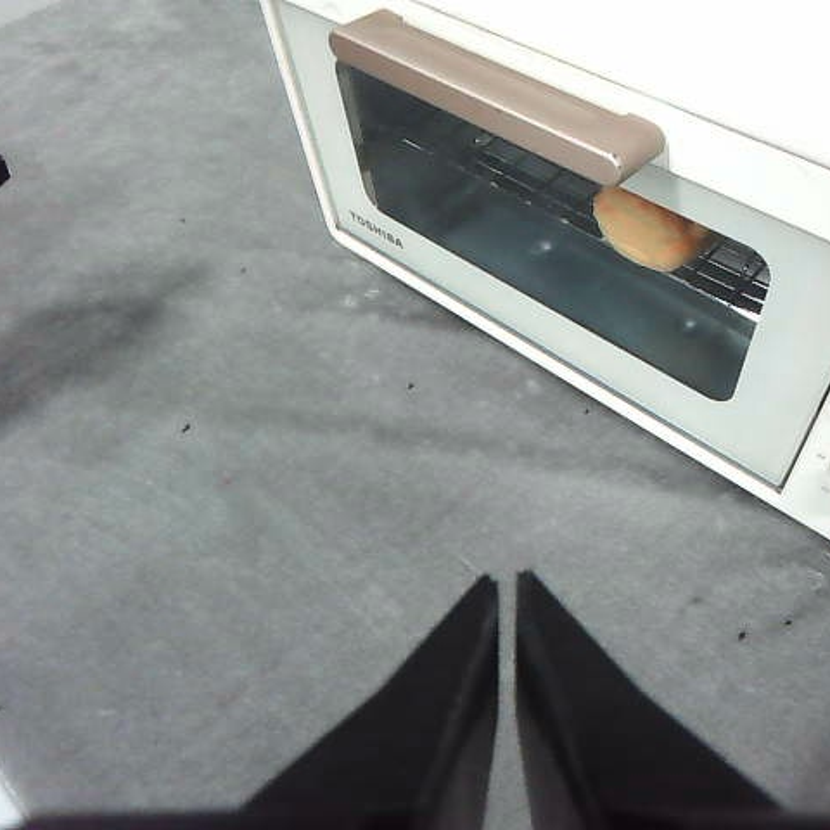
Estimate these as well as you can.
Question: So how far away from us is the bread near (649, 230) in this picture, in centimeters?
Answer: 32.4 cm.

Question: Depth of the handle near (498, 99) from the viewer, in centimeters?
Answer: 26.5 cm.

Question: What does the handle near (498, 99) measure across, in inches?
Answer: 1.0 in.

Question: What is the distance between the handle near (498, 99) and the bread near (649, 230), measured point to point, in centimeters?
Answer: 9.1 cm.

